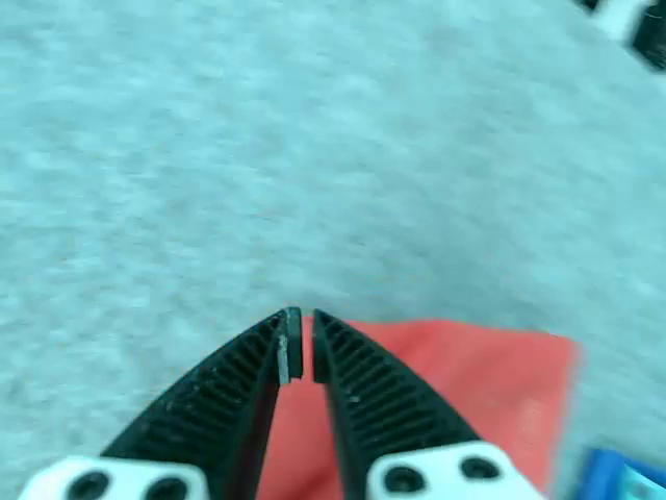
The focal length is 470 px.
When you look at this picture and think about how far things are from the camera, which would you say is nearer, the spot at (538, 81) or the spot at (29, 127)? The spot at (29, 127)
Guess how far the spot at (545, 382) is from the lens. ~22.1 cm
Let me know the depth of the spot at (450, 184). ~22.7 cm
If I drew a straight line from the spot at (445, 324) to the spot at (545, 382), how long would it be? ~5.4 cm
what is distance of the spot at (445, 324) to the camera ~21.8 cm
